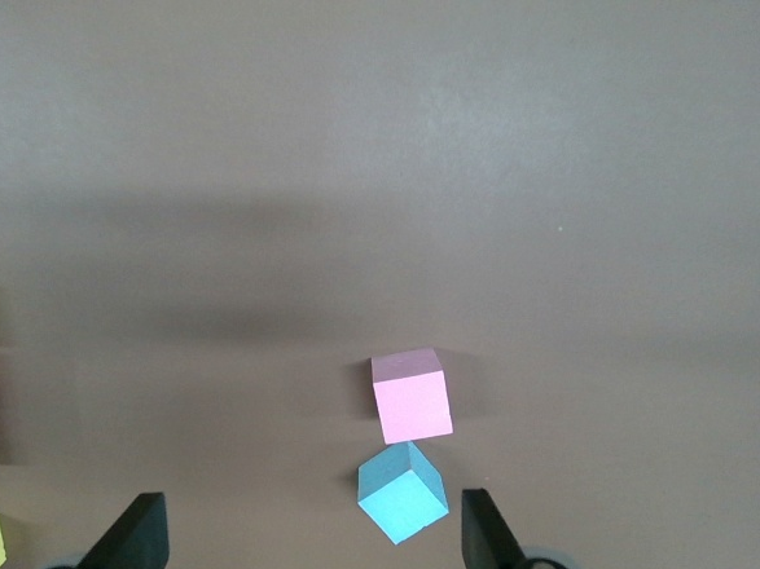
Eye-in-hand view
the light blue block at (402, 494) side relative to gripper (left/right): right
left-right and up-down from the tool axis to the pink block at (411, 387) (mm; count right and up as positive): (65, -33)
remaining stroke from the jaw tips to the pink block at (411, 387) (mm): 253
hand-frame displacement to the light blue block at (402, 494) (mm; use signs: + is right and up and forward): (62, -139, 276)
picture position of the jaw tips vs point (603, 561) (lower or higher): higher
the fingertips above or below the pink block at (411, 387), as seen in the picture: below
